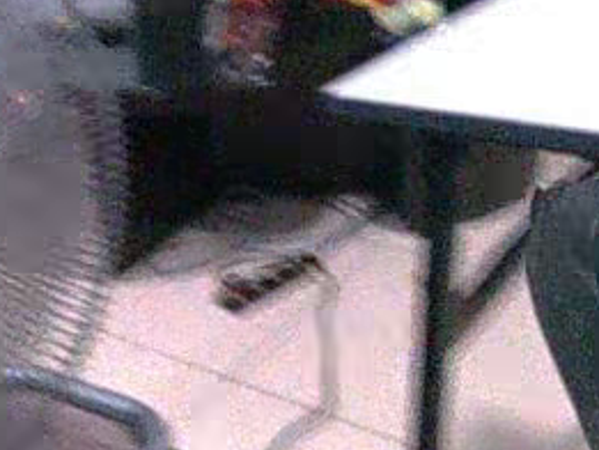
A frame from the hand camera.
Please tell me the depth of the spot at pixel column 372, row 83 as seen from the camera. 75.2 centimeters
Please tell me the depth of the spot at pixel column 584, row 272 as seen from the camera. 9.2 centimeters
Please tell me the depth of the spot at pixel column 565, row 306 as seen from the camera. 9.4 centimeters
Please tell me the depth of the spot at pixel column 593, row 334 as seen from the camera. 9.0 centimeters
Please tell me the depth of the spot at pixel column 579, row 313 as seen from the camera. 9.2 centimeters
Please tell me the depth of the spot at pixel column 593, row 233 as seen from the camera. 9.2 centimeters
